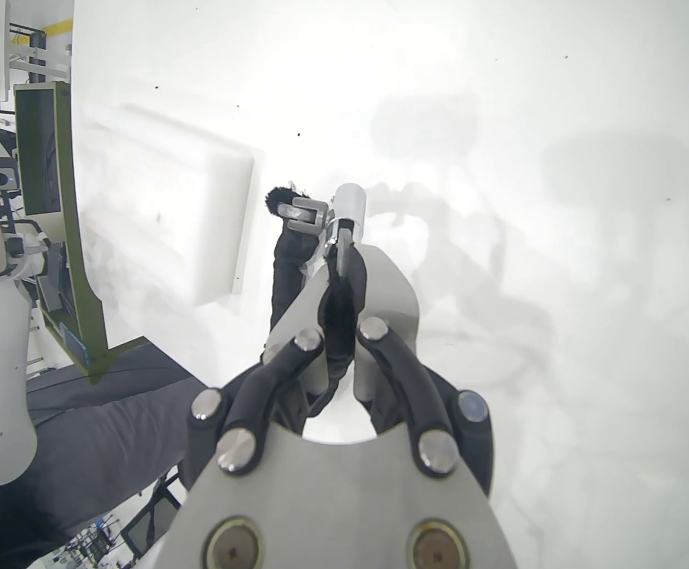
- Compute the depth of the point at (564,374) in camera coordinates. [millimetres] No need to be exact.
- approximately 177 mm
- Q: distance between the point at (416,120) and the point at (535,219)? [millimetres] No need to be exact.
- approximately 101 mm
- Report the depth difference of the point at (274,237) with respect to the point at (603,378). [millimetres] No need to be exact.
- approximately 92 mm
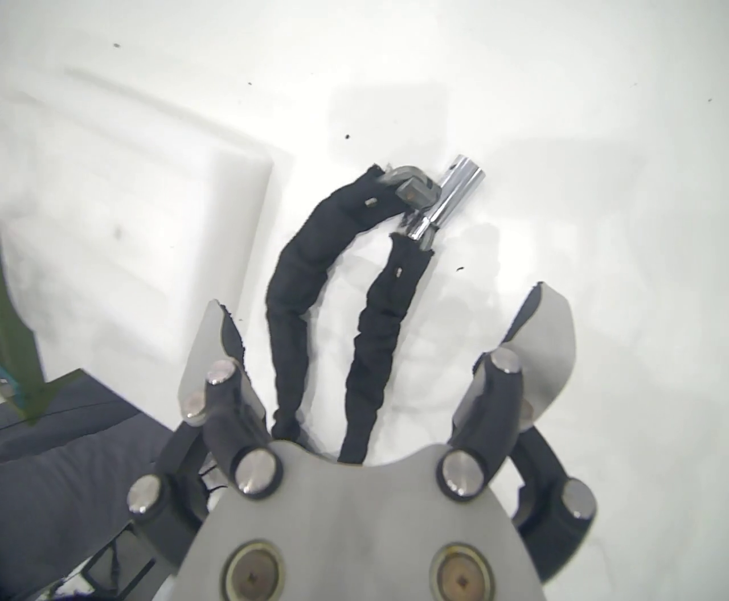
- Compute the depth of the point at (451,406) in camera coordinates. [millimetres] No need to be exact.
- approximately 192 mm
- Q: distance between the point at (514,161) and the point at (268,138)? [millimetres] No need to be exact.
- approximately 148 mm
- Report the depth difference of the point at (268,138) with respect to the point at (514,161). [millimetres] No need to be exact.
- approximately 34 mm
